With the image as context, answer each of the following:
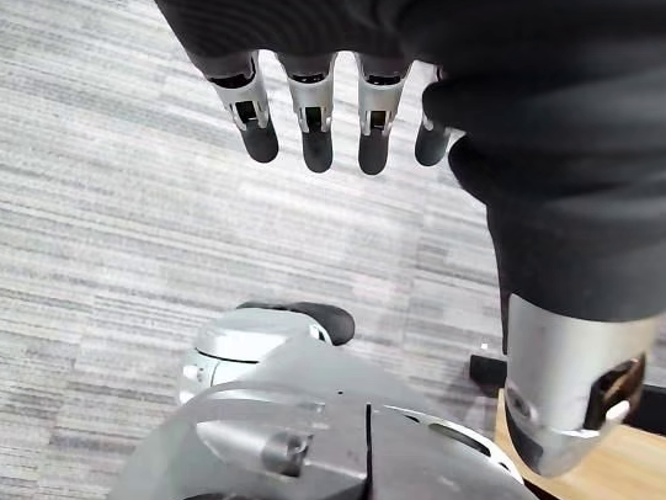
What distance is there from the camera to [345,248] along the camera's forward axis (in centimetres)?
61.5

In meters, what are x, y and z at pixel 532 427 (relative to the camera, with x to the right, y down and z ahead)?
(0.056, 0.050, 0.100)

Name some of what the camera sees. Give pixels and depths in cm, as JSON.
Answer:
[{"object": "floor", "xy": [86, 238], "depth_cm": 56.5}]

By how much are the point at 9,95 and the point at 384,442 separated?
733 mm

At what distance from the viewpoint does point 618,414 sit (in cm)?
9.1

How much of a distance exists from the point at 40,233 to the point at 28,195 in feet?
0.188

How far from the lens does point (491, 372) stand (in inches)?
22.84

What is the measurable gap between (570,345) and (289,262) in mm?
533

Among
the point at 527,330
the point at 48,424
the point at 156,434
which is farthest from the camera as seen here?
the point at 48,424

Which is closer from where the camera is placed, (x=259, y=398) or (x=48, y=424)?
(x=259, y=398)

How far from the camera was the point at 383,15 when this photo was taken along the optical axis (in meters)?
0.063

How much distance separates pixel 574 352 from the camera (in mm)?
75

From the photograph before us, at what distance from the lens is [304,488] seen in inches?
3.09

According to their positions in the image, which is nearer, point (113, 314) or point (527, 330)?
point (527, 330)

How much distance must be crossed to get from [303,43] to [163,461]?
0.104 m

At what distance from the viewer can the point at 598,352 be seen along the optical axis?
73mm

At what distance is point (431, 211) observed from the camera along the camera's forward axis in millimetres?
642

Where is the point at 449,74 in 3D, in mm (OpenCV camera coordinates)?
(20, -30, 63)
